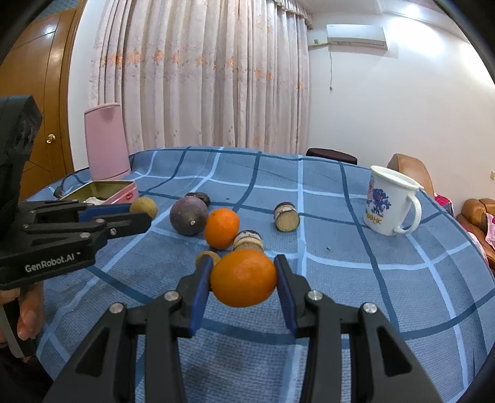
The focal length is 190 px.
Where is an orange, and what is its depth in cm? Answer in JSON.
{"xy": [243, 279], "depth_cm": 9.5}
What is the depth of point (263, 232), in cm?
25.5
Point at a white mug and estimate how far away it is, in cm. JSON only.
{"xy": [392, 191], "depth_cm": 21.5}
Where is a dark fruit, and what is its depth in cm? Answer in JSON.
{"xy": [189, 211], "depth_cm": 22.4}
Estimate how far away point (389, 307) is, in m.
0.131
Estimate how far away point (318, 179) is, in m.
0.395
